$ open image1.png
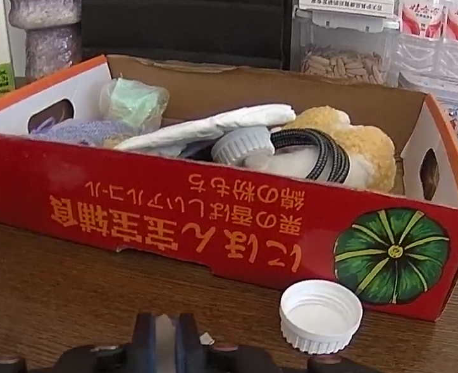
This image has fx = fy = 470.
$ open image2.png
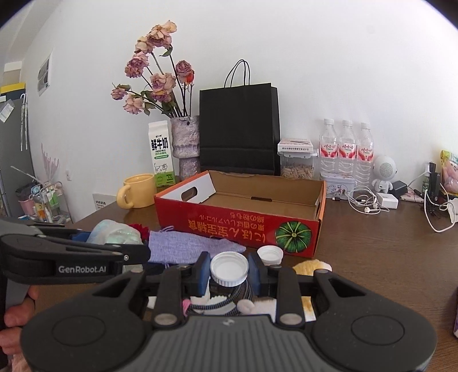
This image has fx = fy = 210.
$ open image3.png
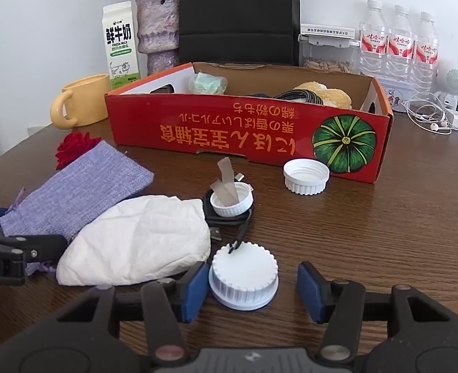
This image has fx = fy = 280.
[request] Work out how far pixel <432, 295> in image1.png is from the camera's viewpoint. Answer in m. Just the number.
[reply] 0.23
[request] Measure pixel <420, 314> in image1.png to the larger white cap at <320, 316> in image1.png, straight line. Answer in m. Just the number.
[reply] 0.06
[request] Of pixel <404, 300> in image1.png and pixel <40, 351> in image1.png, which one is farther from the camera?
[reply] pixel <404, 300> in image1.png
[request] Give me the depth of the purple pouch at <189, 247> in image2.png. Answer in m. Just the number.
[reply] 0.32
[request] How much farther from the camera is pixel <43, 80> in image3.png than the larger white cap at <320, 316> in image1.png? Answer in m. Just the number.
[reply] 0.70
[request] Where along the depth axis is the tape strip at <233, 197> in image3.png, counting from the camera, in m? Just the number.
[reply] 0.20
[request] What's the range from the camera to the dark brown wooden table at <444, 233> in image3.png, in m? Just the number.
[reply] 0.18
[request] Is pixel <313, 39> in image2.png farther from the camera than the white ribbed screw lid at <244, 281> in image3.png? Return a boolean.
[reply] true
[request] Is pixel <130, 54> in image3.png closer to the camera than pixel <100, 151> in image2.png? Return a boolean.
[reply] true
